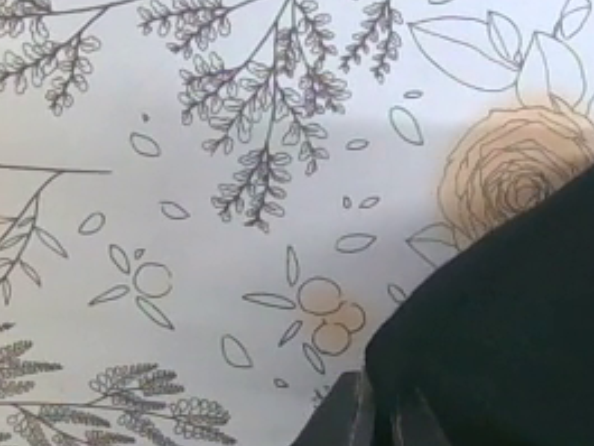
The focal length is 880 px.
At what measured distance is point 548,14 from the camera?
0.19m

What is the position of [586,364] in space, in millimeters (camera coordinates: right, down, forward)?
(67, 33, 196)

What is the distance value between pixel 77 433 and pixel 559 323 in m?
0.11

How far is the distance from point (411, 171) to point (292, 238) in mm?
30

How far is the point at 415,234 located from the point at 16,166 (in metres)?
0.09

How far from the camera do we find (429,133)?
0.631ft

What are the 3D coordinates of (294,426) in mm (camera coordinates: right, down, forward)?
(0, 46, 198)

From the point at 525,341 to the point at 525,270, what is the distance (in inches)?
0.65

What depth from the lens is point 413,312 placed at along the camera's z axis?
0.20 m

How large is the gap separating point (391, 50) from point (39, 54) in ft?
0.24

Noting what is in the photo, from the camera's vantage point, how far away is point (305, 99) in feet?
0.63

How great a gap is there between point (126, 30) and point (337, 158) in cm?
5.2

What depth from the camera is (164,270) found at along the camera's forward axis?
0.20 metres

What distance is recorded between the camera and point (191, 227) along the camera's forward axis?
0.20 meters

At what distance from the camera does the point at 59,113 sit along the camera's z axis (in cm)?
19.6

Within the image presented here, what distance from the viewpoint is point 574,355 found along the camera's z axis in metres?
0.20

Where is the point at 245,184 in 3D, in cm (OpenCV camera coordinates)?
(-1.1, -0.8, 19.5)

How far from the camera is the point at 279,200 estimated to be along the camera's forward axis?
0.20 meters
